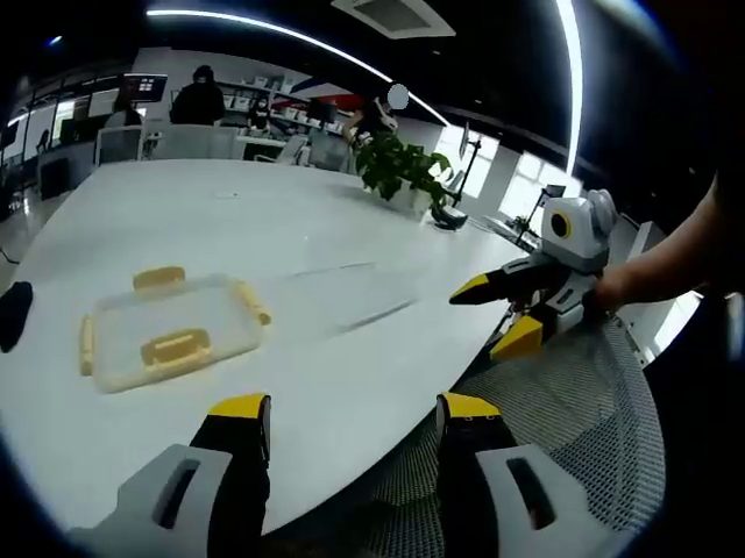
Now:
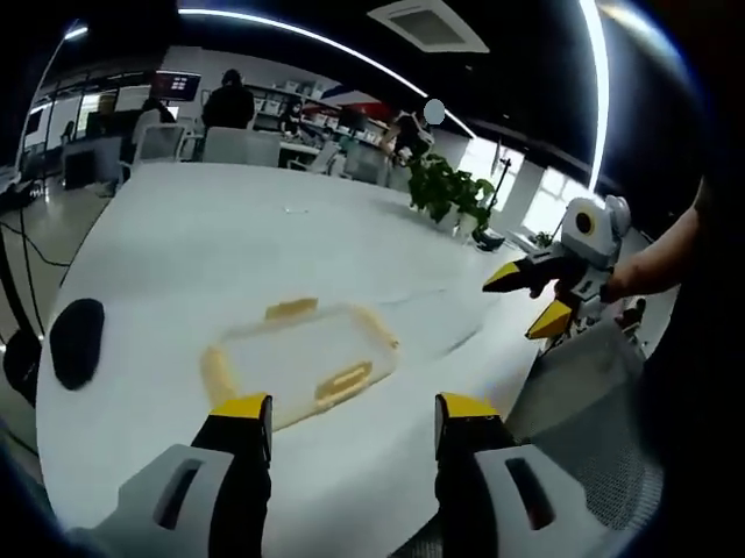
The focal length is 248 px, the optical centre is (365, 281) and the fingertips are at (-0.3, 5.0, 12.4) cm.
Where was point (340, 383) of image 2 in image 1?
[163, 348]
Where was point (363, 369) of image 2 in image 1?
[195, 337]
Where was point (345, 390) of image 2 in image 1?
[179, 358]
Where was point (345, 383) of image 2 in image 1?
[170, 349]
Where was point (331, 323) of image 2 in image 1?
[203, 295]
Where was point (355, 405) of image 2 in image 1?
[199, 378]
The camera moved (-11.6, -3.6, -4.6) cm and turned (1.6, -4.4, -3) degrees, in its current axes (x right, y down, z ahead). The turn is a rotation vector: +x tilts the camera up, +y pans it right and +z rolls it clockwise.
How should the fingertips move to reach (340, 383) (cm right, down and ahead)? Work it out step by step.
In image 1: (163, 348)
Lens distortion: too large to triangulate
Depth by eye ≈ 18.3 cm
Right of the camera ≈ -2.0 cm
Down from the camera ≈ 8.0 cm
From the fingertips = (right, down, depth) - fingertips = (-2.0, 8.0, 18.3) - (-0.3, 5.0, 12.4) = (-1.7, 3.0, 5.9) cm
Would closing now pinch that exact spot? no
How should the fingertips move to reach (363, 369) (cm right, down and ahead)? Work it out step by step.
In image 1: (195, 337)
Lens distortion: too large to triangulate
Depth by eye ≈ 20.2 cm
Right of the camera ≈ -0.2 cm
Down from the camera ≈ 7.5 cm
From the fingertips = (right, down, depth) - fingertips = (-0.2, 7.5, 20.2) - (-0.3, 5.0, 12.4) = (0.1, 2.5, 7.8) cm
Would closing now pinch that exact spot? no
